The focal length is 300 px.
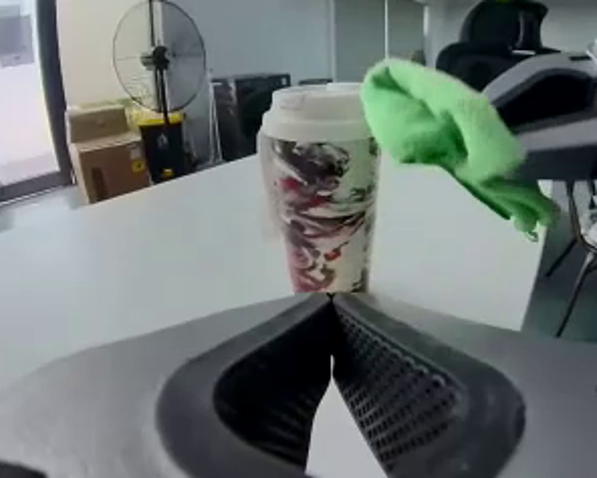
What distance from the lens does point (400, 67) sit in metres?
0.122

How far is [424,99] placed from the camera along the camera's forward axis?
11.5 cm

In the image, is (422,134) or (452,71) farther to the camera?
(452,71)

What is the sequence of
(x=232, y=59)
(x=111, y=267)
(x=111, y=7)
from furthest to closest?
(x=232, y=59) > (x=111, y=7) > (x=111, y=267)

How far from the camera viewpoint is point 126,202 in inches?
19.73

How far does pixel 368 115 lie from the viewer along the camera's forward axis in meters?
0.142

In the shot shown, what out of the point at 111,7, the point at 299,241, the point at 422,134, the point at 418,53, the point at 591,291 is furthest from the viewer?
the point at 418,53

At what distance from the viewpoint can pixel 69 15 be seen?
1853 mm

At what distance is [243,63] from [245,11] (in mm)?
586

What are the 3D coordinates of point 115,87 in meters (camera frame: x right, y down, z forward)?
(-1.799, -1.330, 2.450)

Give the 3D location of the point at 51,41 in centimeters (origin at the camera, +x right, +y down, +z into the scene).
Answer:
(-218.9, -149.0, 184.7)

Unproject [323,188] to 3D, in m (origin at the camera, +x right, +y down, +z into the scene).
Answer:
(0.016, -0.031, 0.190)

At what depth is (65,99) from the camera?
7.218ft

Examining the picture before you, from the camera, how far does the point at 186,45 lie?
2.224 m

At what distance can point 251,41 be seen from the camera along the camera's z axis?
2.828 metres

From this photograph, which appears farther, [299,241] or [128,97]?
[128,97]

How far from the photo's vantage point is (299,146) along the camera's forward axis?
0.178 metres

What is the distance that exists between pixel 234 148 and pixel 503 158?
264.9cm

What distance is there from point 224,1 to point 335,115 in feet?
10.916

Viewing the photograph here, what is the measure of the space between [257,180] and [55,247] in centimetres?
34.9

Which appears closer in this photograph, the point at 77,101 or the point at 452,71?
the point at 452,71

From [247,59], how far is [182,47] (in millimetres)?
884

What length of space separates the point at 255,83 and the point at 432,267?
2.438 m
